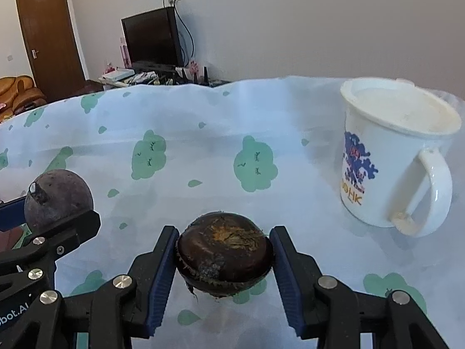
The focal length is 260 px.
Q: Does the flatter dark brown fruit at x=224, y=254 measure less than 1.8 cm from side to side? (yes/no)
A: no
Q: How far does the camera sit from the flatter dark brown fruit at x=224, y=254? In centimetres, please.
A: 9.9 cm
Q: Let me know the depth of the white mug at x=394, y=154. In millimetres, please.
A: 133 mm
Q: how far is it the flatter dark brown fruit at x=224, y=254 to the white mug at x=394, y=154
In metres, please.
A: 0.120 m
